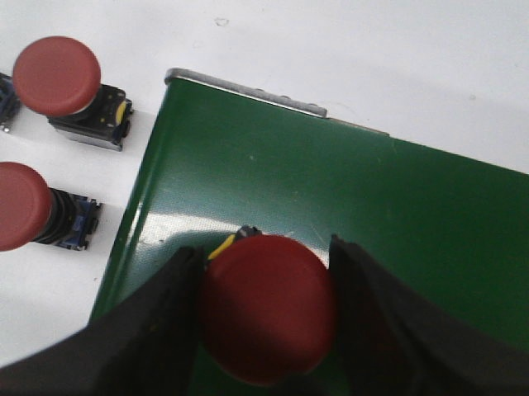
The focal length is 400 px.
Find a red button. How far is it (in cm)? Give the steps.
Position in the image: (266, 308)
Opposite edges: (200, 291), (334, 328)
Size in the image = √((334 - 200)² + (328 - 291)²) = 139 px
Actual size ≈ 3.8 cm
Depth = focal length · actual size / size in the image = 400 · 3.8 / 139 = 10.9 cm
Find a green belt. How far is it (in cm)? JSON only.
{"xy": [397, 214], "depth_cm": 19.2}
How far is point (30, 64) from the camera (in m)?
0.184
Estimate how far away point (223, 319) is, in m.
0.109
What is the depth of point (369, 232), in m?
0.189
